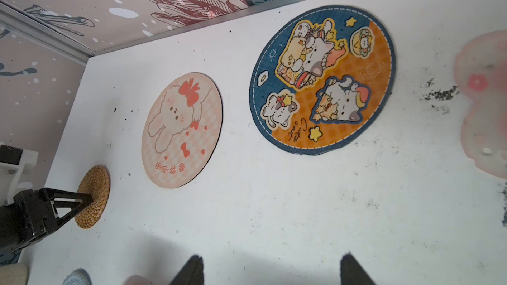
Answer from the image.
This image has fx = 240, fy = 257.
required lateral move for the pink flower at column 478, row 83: right
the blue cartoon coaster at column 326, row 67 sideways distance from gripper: 6 centimeters to the right
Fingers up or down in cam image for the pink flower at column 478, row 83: up
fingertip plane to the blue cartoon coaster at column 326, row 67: 23 centimeters
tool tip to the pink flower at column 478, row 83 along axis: 15 centimeters
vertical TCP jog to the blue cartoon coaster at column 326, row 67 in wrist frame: 2 centimeters up
